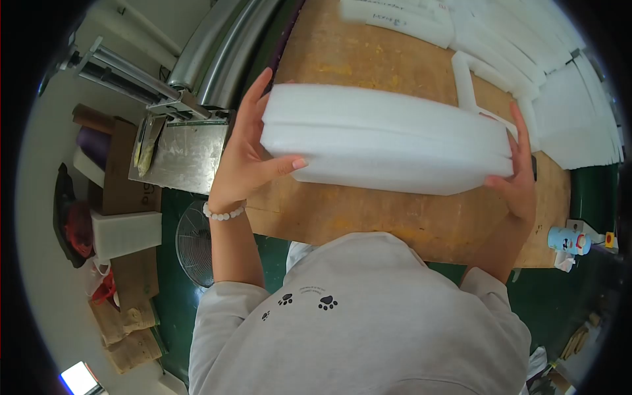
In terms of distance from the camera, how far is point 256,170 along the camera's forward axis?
0.672ft

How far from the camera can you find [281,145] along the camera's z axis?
0.194m

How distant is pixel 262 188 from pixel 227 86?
228 mm

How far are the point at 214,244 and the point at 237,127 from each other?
168mm

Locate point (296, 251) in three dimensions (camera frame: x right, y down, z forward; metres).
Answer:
(-0.066, 0.101, 0.480)

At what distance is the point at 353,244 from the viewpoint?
0.335m

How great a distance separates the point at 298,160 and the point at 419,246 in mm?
309

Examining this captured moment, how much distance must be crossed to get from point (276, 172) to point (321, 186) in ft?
0.593

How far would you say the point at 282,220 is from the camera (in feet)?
1.269

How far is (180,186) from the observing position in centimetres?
29.7

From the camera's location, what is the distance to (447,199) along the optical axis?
1.195 ft

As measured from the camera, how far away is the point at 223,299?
0.247 meters

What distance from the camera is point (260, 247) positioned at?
1.075 meters

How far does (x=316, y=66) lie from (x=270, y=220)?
356mm

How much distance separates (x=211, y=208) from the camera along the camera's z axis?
22.6 centimetres

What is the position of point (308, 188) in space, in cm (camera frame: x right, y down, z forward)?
(-2.9, -4.2, 38.3)

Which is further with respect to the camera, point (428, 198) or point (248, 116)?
point (428, 198)

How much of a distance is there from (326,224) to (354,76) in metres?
0.323

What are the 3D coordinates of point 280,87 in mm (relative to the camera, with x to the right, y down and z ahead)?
(-45, -130, 183)
